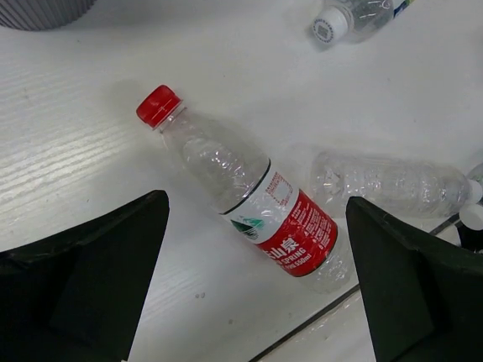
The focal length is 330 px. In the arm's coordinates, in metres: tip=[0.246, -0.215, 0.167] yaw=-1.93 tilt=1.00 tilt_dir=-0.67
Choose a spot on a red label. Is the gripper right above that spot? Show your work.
Red label: at (303, 242)
Spot straight below the gripper: (189, 189)
Offset right in the image ≈ 0.080 m
Offset up in the image ≈ -0.042 m
Image right, in the arm's axes = (cos(yaw), sin(yaw)) = (cos(-1.93), sin(-1.93)) = (-0.352, -0.936)
Image up, in the arm's axes = (-sin(yaw), cos(yaw)) = (0.936, -0.352)
Move = offset right * image right + offset up * image up = 0.080 * (-0.352, -0.936) + (-0.042) * (0.936, -0.352) = (-0.067, -0.060) m
Target = tip + move = (0.246, -0.215) + (-0.067, -0.060) = (0.179, -0.275) m
Length of the move = sqrt((-0.067)^2 + (-0.060)^2) = 0.090 m
Lined up (within 0.02 m)? 0.090 >= 0.02, so no
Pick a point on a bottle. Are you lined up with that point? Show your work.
Bottle: at (265, 207)
Spot straight below the gripper: (189, 189)
Offset right in the image ≈ 0.046 m
Offset up in the image ≈ -0.012 m
Image right, in the arm's axes = (cos(yaw), sin(yaw)) = (cos(-1.93), sin(-1.93)) = (-0.352, -0.936)
Image up, in the arm's axes = (-sin(yaw), cos(yaw)) = (0.936, -0.352)
Move = offset right * image right + offset up * image up = 0.046 * (-0.352, -0.936) + (-0.012) * (0.936, -0.352) = (-0.027, -0.039) m
Target = tip + move = (0.246, -0.215) + (-0.027, -0.039) = (0.219, -0.254) m
Length of the move = sqrt((-0.027)^2 + (-0.039)^2) = 0.047 m
Lined up (within 0.02 m)? 0.047 >= 0.02, so no
